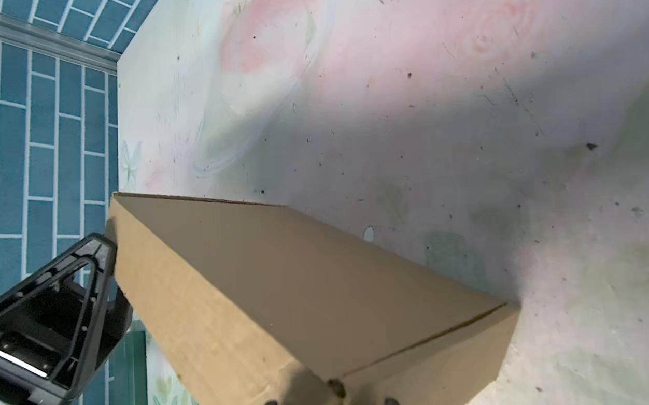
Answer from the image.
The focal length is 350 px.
Need the farther of the point at <176, 46> and the point at <405, 65> from the camera.
the point at <176, 46>

Tell me which of the point at <126, 347> and the point at <529, 37> sits nearer to the lens.
the point at <529, 37>

Estimate how far the point at <176, 46> lies from the point at <358, 371> in the physical scene. Roughly is fine. Say it as you would aloud.
fifty-four centimetres

Estimate depth: the point at <258, 348>. Roughly is fine. Say it as you would aloud.
ten centimetres

From the camera's point of view, is the point at <358, 371> more than 5.9 centimetres away? Reply YES or NO.
YES

is the point at <400, 65> closer than 10 centimetres to the camera
Reply YES or NO.
NO

